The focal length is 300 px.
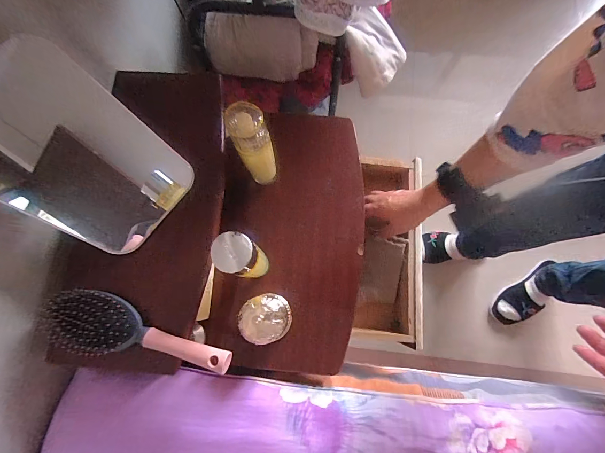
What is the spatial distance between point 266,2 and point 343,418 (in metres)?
0.66

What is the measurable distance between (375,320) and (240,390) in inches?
10.33

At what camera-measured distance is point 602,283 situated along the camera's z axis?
2.168 ft

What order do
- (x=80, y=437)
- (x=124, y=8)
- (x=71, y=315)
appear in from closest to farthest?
(x=71, y=315) → (x=80, y=437) → (x=124, y=8)

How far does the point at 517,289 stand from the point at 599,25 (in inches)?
31.82

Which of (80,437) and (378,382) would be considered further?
(378,382)

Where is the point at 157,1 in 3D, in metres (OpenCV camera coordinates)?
(-0.309, -0.478, 0.647)

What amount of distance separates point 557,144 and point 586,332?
0.740ft

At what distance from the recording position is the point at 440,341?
40.77 inches

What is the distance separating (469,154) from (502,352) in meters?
0.90

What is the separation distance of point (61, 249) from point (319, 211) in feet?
1.14

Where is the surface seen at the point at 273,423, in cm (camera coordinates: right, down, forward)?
(-3.8, 25.6, 39.4)

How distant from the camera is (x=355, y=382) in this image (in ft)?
1.56

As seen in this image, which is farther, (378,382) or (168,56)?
(168,56)

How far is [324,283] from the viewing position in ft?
1.57

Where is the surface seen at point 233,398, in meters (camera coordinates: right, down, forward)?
(-0.092, 0.230, 0.406)

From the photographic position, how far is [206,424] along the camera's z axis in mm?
390

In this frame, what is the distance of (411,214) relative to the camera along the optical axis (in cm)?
48.1

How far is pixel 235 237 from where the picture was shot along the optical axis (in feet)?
1.08

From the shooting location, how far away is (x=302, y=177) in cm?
50.6

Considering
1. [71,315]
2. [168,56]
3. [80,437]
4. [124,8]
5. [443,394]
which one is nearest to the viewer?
[71,315]

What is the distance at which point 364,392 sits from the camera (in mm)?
446

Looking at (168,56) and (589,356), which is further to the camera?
(168,56)
